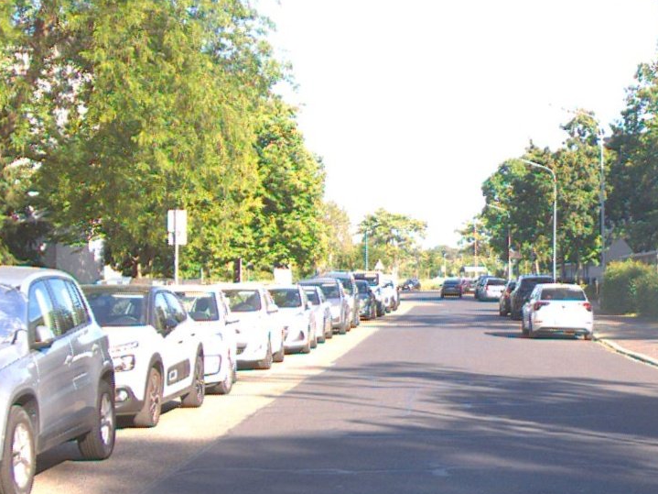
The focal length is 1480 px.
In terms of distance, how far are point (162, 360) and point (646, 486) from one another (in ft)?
23.1

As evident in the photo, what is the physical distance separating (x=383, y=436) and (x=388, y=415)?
226cm

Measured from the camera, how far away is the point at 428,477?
1141 centimetres

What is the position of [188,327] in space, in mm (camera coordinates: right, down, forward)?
(-1669, 923, 18008)

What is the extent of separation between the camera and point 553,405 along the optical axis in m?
17.9

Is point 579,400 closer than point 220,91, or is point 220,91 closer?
point 579,400

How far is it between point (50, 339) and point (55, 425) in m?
0.62

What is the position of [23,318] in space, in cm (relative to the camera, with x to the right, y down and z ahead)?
(-226, 51, 1138)

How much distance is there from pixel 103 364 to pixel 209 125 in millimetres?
27117

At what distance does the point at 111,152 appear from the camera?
39.9 m

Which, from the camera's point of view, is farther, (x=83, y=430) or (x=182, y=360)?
(x=182, y=360)

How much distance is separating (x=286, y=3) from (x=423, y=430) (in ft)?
93.1

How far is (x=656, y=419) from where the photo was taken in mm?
15911

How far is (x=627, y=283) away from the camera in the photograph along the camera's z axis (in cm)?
5709

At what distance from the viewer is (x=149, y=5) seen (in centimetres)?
3529

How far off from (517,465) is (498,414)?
4.66 meters

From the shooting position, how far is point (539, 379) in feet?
73.7

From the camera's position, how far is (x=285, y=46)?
39.5 meters

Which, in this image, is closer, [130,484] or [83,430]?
[130,484]

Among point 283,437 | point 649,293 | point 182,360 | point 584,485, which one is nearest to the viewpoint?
point 584,485

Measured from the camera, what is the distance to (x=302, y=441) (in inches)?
562

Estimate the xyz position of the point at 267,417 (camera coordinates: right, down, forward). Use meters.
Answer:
(-0.68, 1.82, 16.78)

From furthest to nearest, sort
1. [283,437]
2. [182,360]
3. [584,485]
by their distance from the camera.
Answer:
[182,360]
[283,437]
[584,485]
